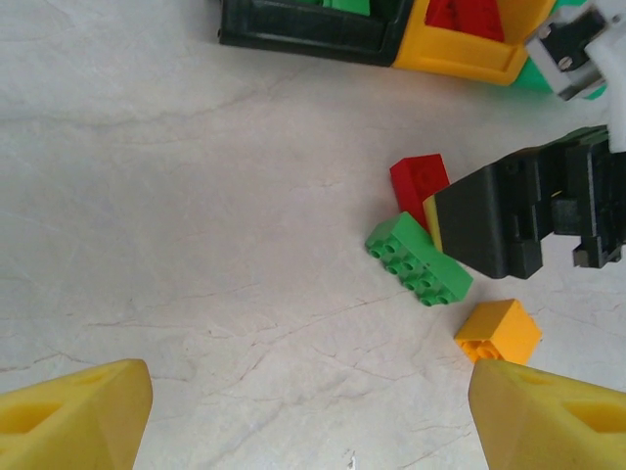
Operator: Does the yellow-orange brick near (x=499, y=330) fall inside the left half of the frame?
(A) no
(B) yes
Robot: A
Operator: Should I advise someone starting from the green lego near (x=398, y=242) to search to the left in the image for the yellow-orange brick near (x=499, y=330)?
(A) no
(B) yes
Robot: A
